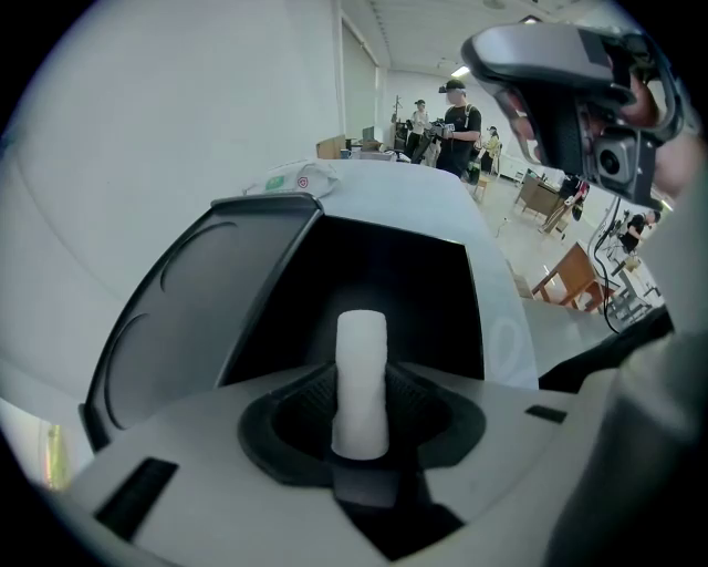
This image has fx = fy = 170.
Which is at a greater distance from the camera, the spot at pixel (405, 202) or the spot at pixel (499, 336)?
the spot at pixel (405, 202)
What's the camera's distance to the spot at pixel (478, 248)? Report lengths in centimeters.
20.2 cm
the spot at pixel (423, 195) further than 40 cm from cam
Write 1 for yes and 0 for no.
0
